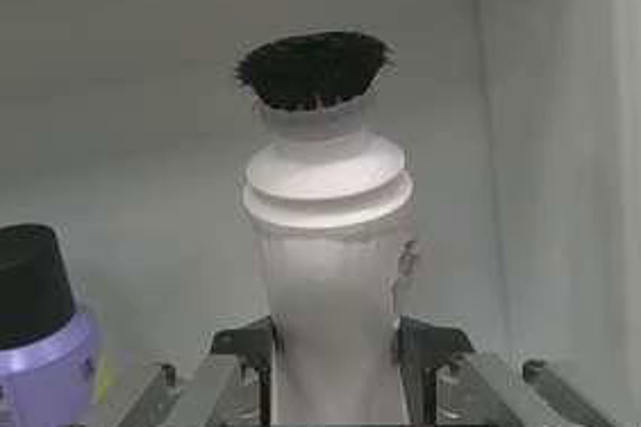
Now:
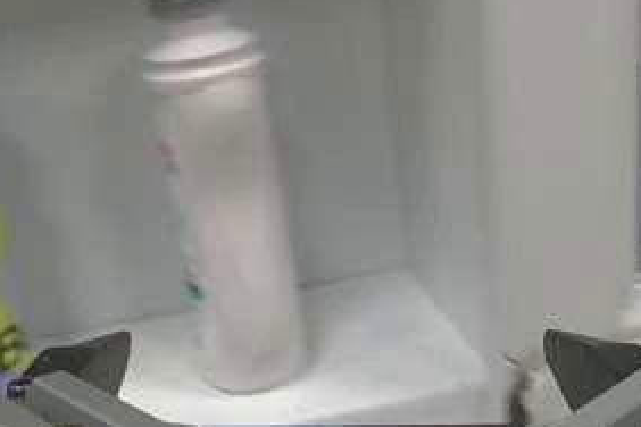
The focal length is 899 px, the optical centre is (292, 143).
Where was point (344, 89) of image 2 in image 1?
[446, 208]
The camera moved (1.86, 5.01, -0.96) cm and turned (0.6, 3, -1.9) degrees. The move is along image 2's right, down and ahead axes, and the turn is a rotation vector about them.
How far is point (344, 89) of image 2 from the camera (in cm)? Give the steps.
In image 1: (446, 208)
Lens distortion: small
Without the rotation = (446, 208) rotated by (-0.6, -3, 1.9) degrees = (396, 221)
Disparity in y = 221 − 89 = 132 px
Pixels from centre = 221 − 143 = 78 px
Depth = (focal length × move down − pixels from centre × move ahead) / disparity = (899 × 5.01 − 78 × (-0.96)) / 132 = (4503.99 − (-74.88)) / 132 = 4578.87 / 132 = 34.7 cm
